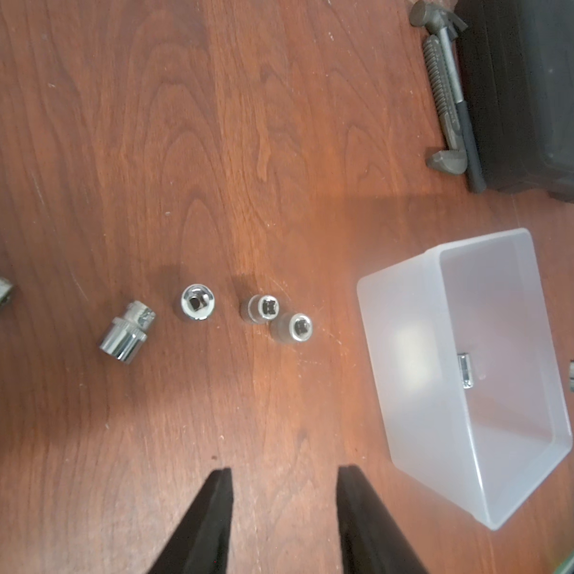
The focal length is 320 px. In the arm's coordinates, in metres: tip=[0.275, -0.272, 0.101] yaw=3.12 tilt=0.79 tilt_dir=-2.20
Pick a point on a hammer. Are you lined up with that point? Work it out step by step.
Hammer: at (443, 22)
Spot straight below the gripper: (204, 419)
Gap right in the picture: about 0.206 m
Gap up in the picture: about 0.318 m
Picture right, in the arm's axes = (cos(yaw), sin(yaw)) = (cos(3.12), sin(3.12)) = (-1.000, 0.022)
Picture up, in the arm's axes = (-sin(yaw), cos(yaw)) = (-0.022, -1.000)
Move = gap right * picture right + gap up * picture up = 0.206 * (-1.000, 0.022) + 0.318 * (-0.022, -1.000) = (-0.213, -0.313) m
Target = tip + move = (0.275, -0.272) + (-0.213, -0.313) = (0.062, -0.585) m
Length of the move = sqrt((-0.213)^2 + (-0.313)^2) = 0.379 m
Lined up (within 0.02 m)? 0.379 >= 0.02, so no
